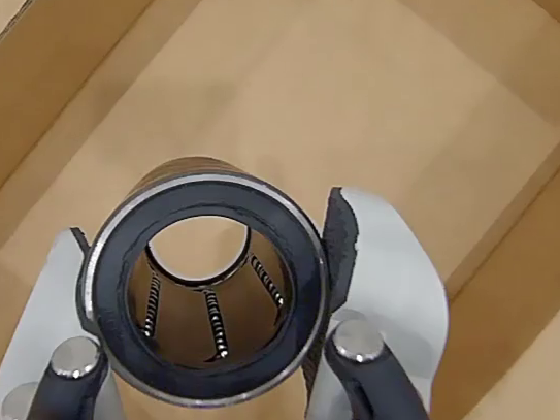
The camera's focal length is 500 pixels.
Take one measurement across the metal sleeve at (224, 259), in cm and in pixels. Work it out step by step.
Real size ≈ 5.0 cm
Opposite edges: (147, 393), (267, 185)
Size in the image = √((267 - 147)² + (393 - 185)²) = 240 px
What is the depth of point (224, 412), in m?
0.235
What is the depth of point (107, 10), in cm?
21.5
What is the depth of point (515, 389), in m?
0.169
